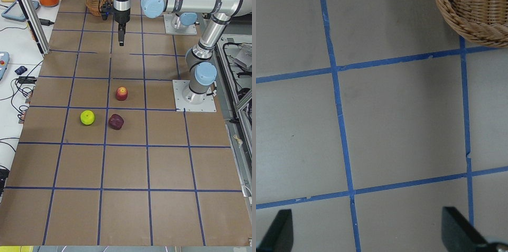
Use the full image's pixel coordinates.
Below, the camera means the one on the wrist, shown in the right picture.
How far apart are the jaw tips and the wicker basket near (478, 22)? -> 16.3 inches
